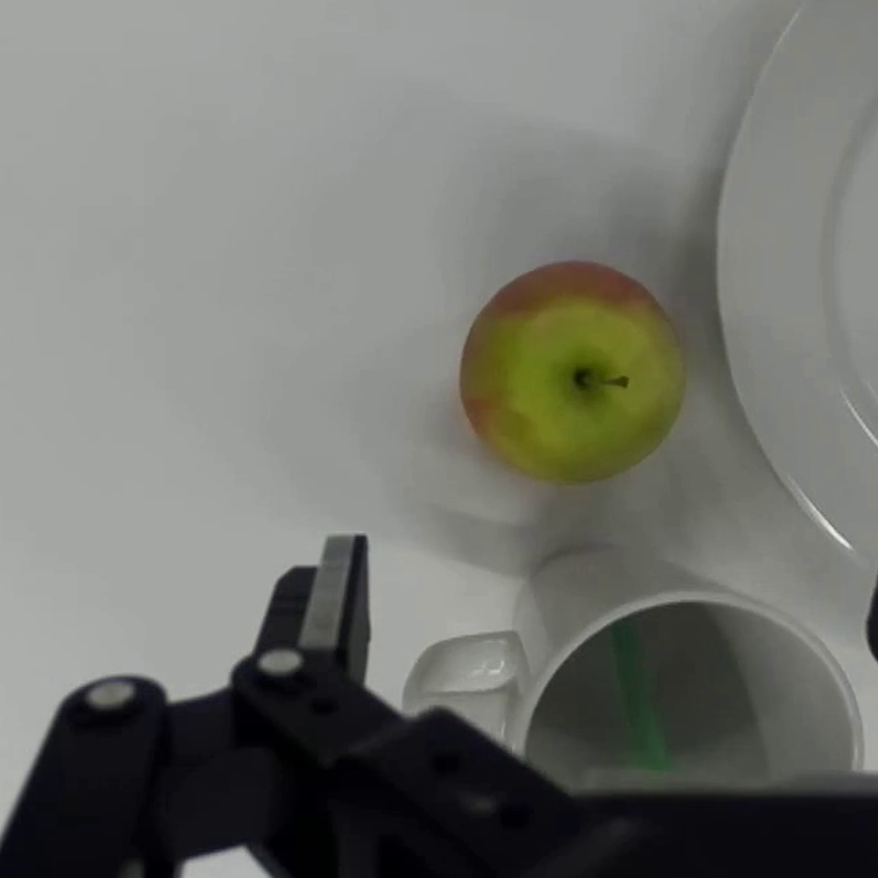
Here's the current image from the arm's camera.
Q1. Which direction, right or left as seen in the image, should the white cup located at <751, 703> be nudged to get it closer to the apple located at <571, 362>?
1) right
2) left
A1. 2

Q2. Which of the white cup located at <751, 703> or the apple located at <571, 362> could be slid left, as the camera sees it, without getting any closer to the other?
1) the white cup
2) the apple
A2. 2

